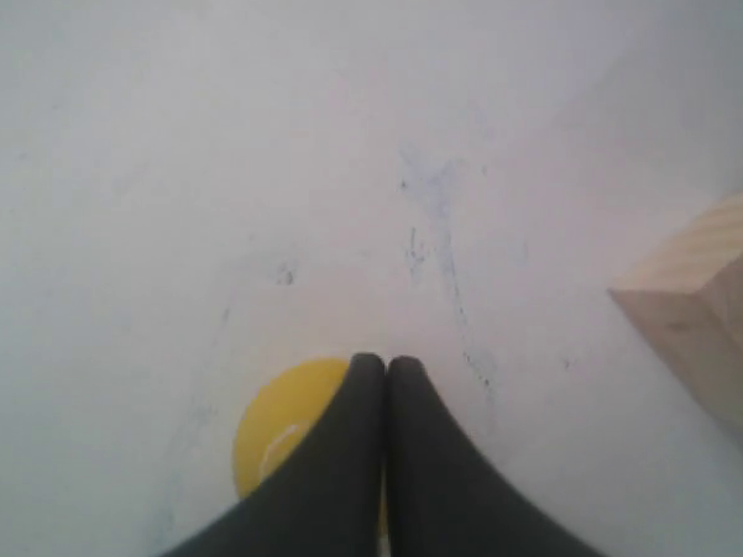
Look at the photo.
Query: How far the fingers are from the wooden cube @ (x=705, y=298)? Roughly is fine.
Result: 10 centimetres
